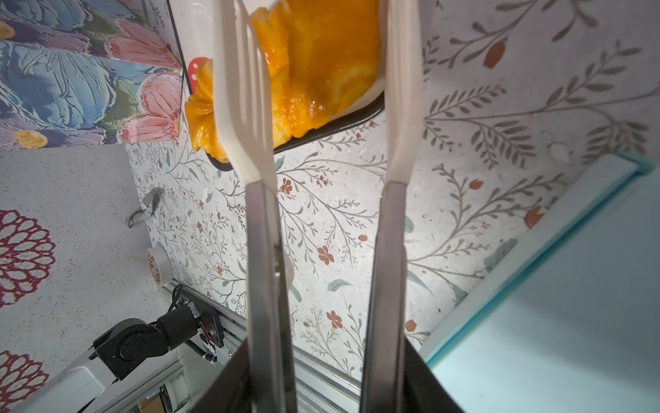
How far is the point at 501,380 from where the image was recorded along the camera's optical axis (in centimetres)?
10.8

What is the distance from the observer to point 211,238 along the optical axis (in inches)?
14.79

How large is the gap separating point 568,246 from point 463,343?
6.1 centimetres

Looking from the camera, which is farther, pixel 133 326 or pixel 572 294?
pixel 133 326

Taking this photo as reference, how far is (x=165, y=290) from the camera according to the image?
646 mm

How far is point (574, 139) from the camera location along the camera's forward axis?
4.10 inches

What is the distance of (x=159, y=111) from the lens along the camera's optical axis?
32.2 centimetres

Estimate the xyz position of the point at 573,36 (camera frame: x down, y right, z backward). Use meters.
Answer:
(-0.067, 0.102, -0.097)

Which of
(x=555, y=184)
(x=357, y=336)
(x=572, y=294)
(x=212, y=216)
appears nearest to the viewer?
(x=572, y=294)

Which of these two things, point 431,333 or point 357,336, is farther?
point 357,336

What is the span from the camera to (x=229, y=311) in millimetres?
395

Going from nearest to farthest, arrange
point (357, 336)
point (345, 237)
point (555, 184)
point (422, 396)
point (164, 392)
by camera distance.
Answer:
point (422, 396)
point (555, 184)
point (345, 237)
point (357, 336)
point (164, 392)

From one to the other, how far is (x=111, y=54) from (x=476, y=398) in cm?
42.5

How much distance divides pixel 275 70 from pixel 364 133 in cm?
7.5

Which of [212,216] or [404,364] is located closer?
[404,364]

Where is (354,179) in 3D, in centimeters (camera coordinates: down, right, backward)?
(-2.0, 1.9, -18.0)

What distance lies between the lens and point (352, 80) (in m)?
0.118

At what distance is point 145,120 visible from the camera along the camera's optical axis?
12.47 inches

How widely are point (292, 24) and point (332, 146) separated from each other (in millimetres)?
80

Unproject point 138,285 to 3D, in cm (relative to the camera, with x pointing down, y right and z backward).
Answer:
(20.9, -54.8, -66.3)

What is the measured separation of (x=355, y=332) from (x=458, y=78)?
203 millimetres

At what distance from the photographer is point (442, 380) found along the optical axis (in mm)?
126

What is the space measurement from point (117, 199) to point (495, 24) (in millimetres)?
840
